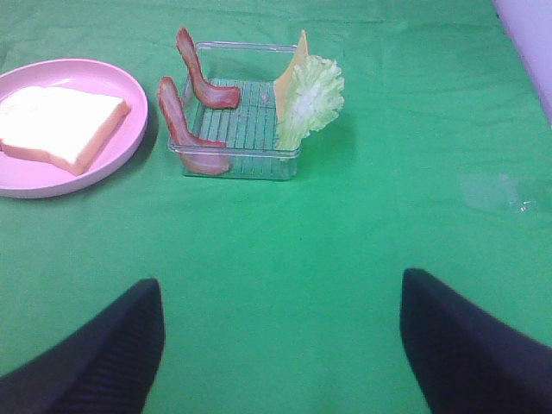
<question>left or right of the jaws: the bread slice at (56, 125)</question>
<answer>left</answer>
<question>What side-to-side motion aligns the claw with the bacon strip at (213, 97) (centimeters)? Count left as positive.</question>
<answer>6.7</answer>
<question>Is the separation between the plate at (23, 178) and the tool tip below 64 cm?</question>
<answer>yes</answer>
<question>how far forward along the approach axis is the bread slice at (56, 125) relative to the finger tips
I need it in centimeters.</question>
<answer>36.1</answer>
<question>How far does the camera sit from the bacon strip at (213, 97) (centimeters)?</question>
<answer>53.3</answer>
